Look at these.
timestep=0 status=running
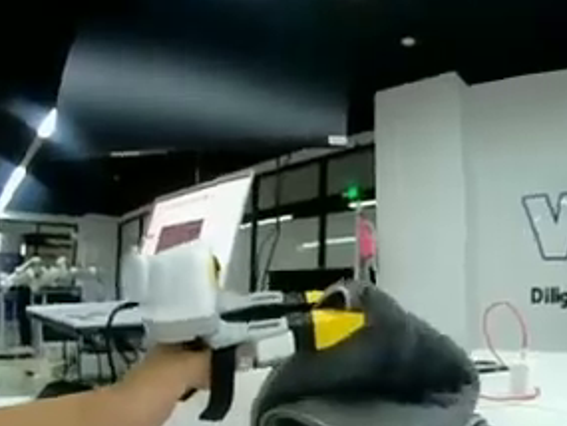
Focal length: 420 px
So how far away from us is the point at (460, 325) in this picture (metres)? 2.49
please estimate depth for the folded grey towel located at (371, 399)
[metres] 0.35
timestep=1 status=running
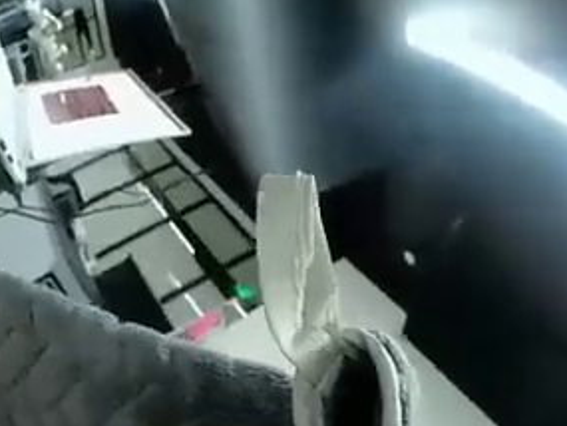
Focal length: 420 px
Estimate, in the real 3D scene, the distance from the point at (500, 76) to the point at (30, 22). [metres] 3.95
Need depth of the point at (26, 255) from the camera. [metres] 2.03
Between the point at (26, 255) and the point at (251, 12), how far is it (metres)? 2.01
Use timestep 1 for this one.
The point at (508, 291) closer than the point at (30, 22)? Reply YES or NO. YES
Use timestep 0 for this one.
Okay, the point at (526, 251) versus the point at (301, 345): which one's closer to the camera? point at (301, 345)
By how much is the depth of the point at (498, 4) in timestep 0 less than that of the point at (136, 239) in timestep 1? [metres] 2.28
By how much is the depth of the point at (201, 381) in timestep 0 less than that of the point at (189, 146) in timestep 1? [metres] 5.19
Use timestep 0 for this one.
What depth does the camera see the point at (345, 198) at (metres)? 4.19
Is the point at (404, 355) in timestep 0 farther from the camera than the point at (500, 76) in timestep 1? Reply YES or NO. NO
